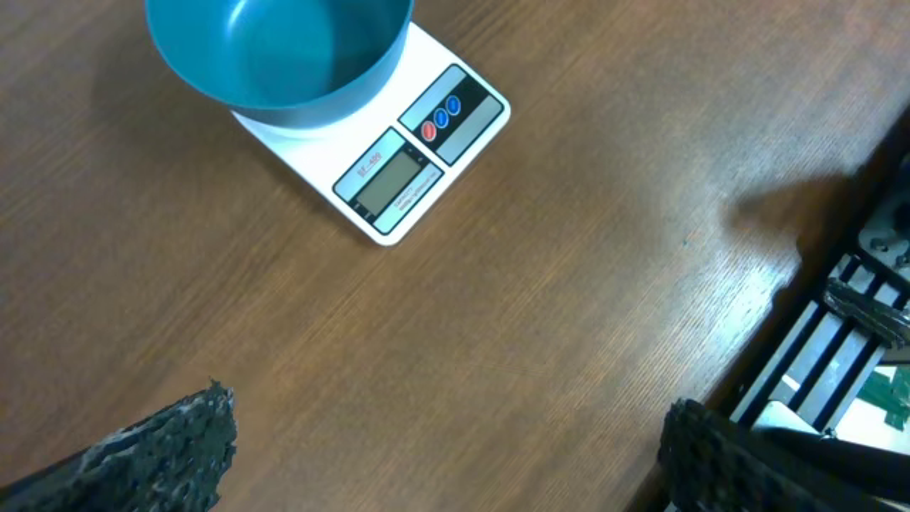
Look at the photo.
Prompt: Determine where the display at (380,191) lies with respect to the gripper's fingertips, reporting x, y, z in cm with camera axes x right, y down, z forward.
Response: (-5.6, -8.3, 25.3)

